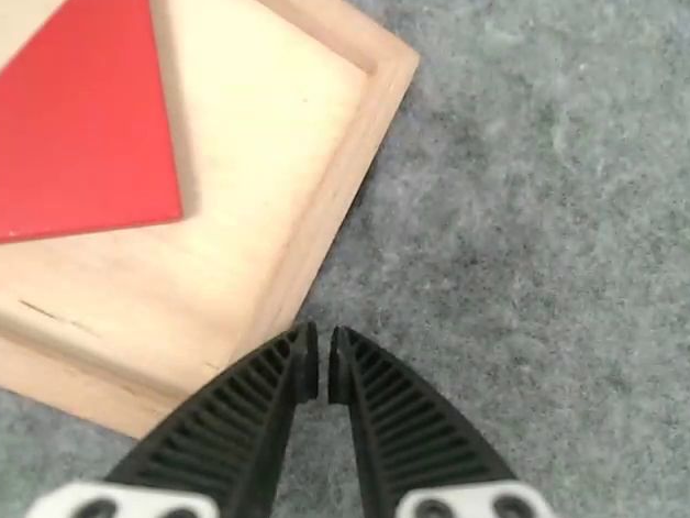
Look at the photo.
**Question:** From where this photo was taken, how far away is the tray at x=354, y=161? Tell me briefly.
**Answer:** It's about 13.8 cm away.

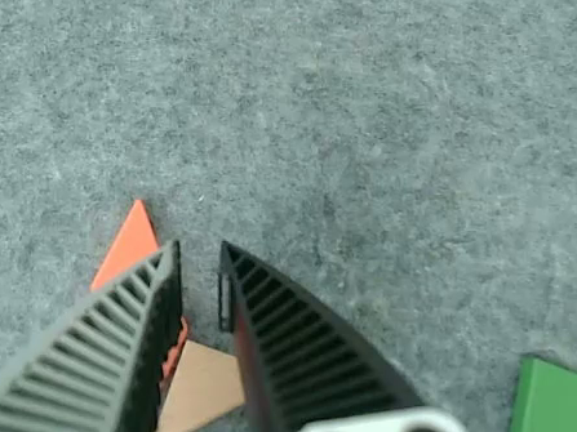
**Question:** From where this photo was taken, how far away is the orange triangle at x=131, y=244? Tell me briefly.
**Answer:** It's about 18.8 cm away.

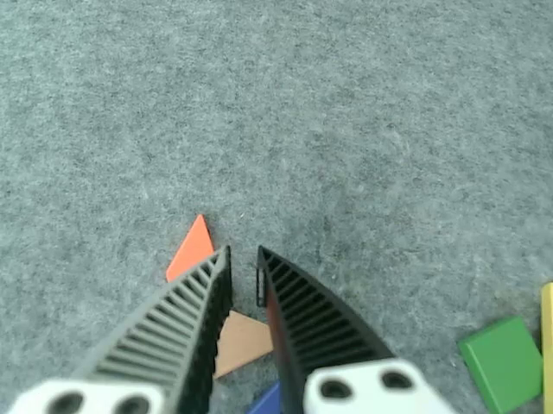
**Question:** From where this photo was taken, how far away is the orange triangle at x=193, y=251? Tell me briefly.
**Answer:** It's about 18.7 cm away.

